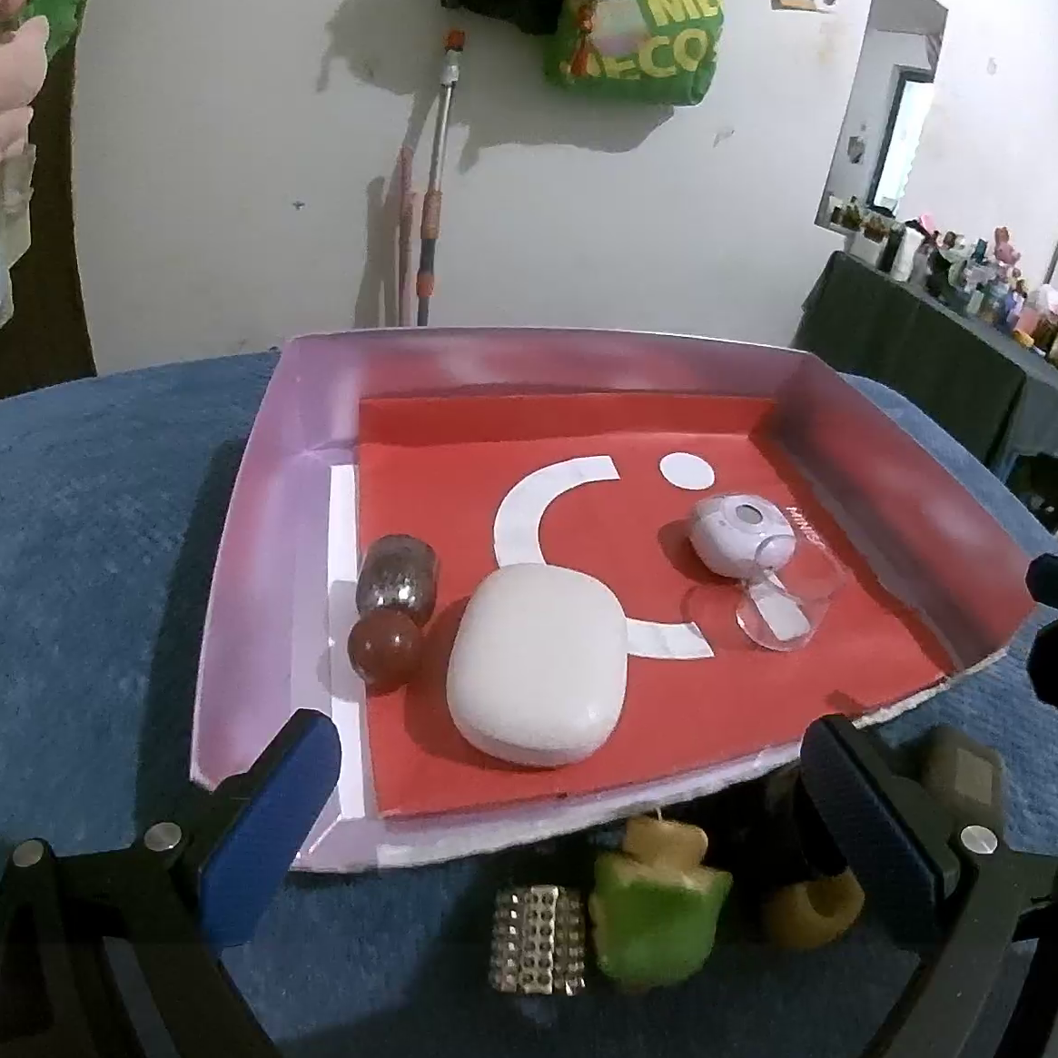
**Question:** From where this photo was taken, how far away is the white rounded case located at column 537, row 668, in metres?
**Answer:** 0.172 metres

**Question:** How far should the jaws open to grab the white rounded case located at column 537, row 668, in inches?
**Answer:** 2.3 inches

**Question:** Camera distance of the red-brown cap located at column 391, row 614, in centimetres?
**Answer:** 18.0 centimetres

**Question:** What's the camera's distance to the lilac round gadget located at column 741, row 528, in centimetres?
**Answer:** 24.8 centimetres

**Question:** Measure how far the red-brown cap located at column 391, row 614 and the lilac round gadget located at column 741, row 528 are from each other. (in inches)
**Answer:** 6.2 inches

